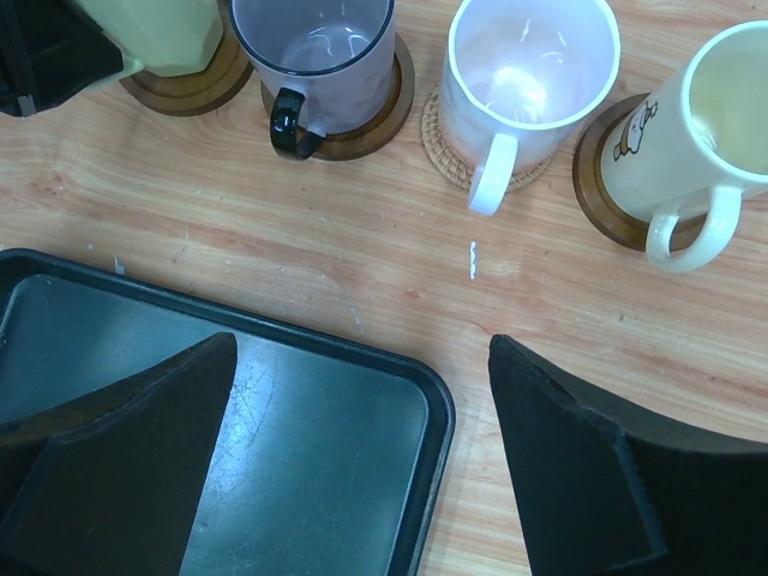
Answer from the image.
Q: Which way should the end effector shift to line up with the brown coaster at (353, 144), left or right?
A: left
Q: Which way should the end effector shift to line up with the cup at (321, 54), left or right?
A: left
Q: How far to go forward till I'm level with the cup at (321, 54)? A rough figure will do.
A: 256 millimetres
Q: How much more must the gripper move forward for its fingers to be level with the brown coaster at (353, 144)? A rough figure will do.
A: 202 millimetres
